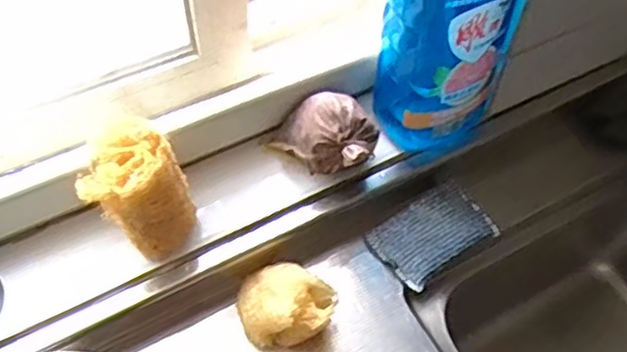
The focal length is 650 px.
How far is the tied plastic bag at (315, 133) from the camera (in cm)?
63.3
